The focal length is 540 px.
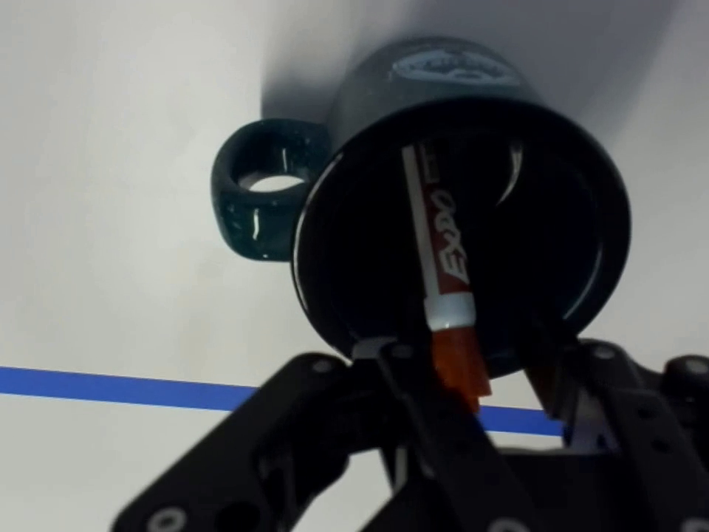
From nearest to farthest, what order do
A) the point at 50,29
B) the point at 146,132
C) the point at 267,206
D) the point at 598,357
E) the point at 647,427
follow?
the point at 647,427 → the point at 598,357 → the point at 267,206 → the point at 50,29 → the point at 146,132

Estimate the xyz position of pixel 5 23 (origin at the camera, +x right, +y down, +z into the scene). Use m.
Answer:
(-0.134, -0.093, 0.212)

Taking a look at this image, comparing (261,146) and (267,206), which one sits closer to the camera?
(267,206)

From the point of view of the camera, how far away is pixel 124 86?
226mm

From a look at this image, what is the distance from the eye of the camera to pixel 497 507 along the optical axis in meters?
0.07

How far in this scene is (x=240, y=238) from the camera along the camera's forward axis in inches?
6.92

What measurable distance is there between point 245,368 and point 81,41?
18.7 cm

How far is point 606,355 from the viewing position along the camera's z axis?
124mm

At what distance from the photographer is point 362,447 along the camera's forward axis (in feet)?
0.40

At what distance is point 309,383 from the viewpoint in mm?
113

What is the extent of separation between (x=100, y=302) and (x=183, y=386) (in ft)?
0.24

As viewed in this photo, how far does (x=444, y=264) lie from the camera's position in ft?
0.60

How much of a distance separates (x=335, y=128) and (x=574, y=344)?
101mm

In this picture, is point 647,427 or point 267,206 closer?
point 647,427

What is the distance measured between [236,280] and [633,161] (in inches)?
7.86

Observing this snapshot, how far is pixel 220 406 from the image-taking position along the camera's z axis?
0.34m

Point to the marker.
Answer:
(447,269)

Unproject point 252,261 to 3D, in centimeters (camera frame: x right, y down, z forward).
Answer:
(-5.2, -0.2, 27.7)
